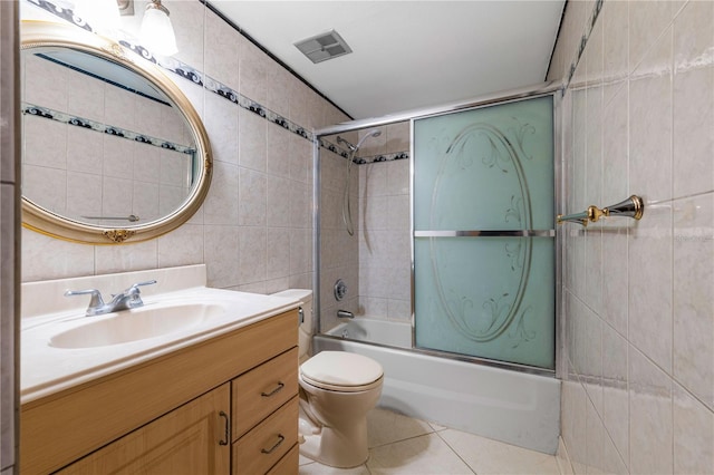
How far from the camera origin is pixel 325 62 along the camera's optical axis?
6.23 feet

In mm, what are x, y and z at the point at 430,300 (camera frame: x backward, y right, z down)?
(-1777, 438, 378)

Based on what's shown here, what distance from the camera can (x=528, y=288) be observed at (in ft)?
5.06

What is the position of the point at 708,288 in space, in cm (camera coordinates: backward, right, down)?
(-42, 50, 7)

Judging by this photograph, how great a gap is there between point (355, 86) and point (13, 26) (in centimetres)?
217

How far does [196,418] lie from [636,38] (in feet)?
4.39

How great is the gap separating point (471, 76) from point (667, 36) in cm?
170

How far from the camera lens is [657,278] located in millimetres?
552

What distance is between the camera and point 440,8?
1442mm

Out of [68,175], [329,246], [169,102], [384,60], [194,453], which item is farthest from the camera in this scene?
[329,246]

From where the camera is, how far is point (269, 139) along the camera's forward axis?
1771 millimetres

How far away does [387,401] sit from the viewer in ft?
5.98

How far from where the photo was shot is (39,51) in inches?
35.4

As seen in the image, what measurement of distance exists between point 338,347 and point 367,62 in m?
1.86

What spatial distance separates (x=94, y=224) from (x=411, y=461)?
1.66 metres

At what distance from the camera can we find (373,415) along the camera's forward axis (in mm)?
1791

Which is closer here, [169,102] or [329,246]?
[169,102]

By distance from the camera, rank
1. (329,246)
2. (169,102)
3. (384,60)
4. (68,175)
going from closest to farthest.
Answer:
(68,175), (169,102), (384,60), (329,246)

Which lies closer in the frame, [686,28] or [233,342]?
[686,28]

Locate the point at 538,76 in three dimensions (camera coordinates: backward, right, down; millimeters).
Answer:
(-2023, 1237, -1100)

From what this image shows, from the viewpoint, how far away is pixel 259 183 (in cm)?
169

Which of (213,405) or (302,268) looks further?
(302,268)

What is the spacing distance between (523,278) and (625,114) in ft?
3.32
